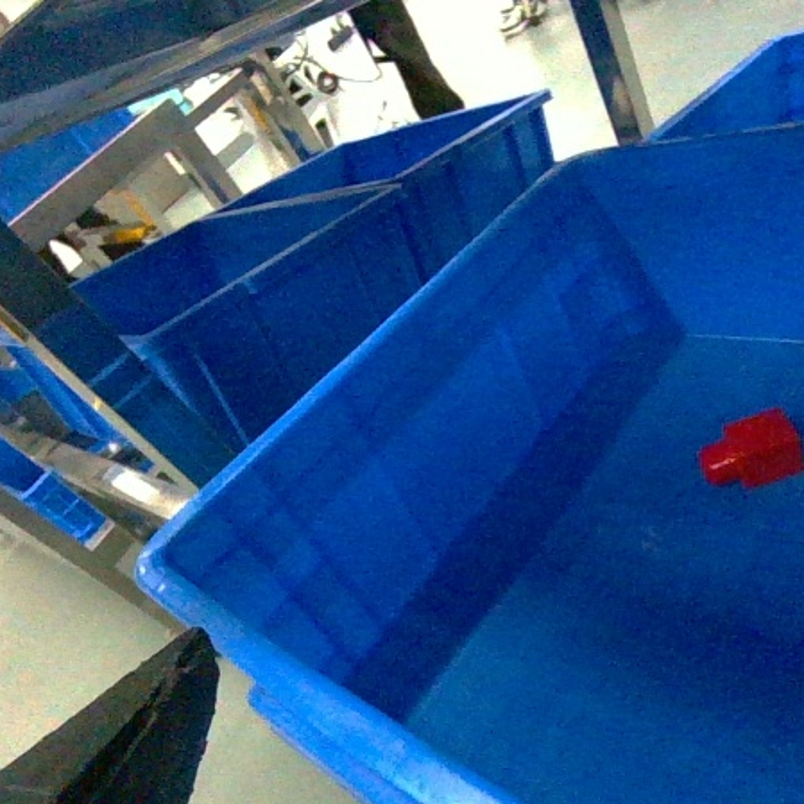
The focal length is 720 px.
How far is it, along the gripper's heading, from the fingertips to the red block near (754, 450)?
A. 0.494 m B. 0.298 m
B. 0.298 m
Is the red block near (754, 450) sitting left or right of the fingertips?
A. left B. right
B. right
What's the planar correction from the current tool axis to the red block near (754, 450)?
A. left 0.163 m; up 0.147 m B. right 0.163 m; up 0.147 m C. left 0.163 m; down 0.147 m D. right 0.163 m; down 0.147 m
D. right 0.163 m; down 0.147 m
